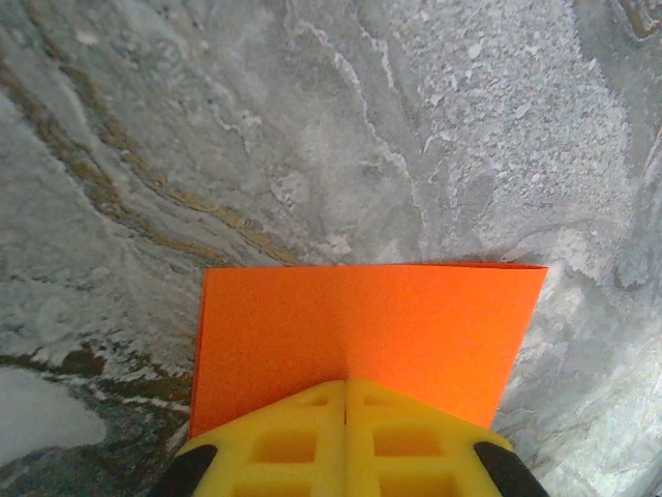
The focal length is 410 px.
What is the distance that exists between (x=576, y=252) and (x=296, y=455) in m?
0.114

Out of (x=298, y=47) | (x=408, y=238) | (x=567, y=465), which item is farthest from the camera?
(x=567, y=465)

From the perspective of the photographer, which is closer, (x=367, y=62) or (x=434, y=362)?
(x=367, y=62)

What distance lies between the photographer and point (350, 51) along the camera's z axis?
0.220ft

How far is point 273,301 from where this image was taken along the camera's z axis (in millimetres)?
74

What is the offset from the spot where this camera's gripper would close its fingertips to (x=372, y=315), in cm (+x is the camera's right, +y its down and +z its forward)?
(0.7, -2.1, -0.5)

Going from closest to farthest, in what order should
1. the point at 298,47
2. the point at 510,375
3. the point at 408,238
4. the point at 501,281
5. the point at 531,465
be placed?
the point at 298,47, the point at 408,238, the point at 501,281, the point at 510,375, the point at 531,465

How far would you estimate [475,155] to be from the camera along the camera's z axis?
0.092m

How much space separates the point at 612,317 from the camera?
17.5 cm

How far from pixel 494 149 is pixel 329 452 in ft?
0.246

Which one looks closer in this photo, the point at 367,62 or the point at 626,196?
the point at 367,62

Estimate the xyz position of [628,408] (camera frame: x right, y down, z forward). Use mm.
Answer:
(173, 94, 237)

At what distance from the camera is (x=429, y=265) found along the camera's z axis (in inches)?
3.70

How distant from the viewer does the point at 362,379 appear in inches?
3.52

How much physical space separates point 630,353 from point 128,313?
238 mm

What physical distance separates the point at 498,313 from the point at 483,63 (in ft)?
0.216

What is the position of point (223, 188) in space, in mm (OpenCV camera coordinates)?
(-17, -9, 63)

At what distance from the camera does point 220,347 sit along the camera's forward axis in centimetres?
7.1

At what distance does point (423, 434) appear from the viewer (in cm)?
7.0

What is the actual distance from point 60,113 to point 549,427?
202 millimetres

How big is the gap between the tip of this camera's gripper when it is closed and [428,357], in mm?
26

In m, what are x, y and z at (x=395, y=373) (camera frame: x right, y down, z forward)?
(0.015, 0.030, 0.099)

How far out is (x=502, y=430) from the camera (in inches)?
5.87

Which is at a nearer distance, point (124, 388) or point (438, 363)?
point (124, 388)

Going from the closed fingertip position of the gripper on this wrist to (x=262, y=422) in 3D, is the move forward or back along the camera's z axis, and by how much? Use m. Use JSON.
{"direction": "back", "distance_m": 0.022}

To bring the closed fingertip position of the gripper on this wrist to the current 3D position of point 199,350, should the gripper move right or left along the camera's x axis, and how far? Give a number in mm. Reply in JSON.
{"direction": "left", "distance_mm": 25}

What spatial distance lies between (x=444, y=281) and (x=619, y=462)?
0.888 ft
